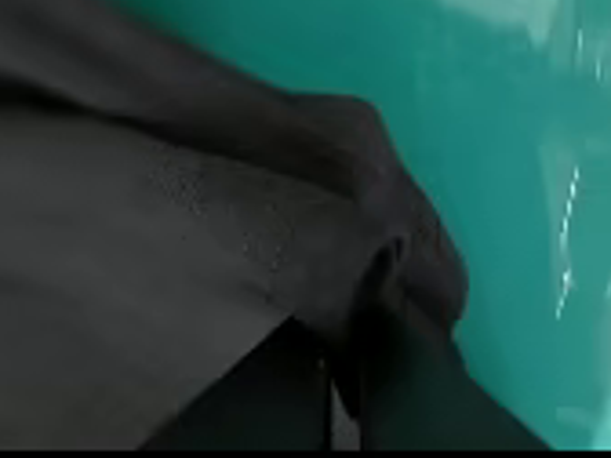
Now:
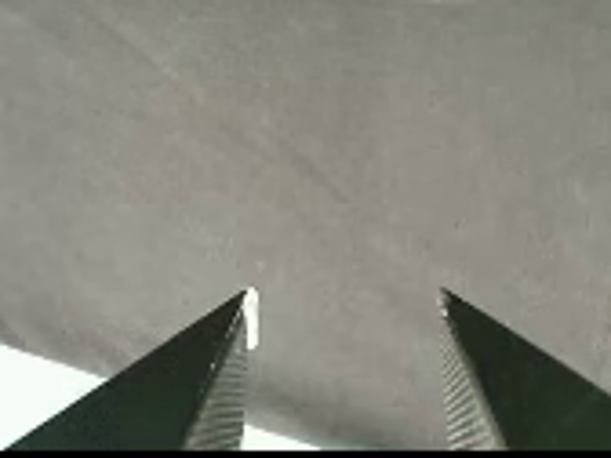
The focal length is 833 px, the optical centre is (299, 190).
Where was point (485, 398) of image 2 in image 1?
on the gripper
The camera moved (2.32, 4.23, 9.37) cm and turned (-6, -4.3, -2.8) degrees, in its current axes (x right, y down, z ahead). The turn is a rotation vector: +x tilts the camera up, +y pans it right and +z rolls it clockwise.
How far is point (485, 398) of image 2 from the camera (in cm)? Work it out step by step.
Match in image 1: it moves with the camera, so can't triangulate
Depth by eye ≈ 12.6 cm
